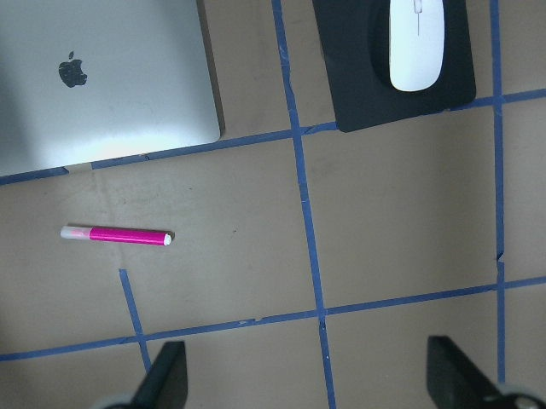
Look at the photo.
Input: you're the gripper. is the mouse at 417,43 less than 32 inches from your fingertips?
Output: Yes.
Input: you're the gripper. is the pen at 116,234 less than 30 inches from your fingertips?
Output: Yes.
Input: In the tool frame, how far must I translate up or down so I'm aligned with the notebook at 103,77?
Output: Up: 6.7 inches.
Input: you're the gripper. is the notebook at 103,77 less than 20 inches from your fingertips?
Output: Yes.
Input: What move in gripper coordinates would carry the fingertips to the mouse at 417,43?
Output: Right: 5.6 inches, up: 7.9 inches and forward: 11.6 inches.
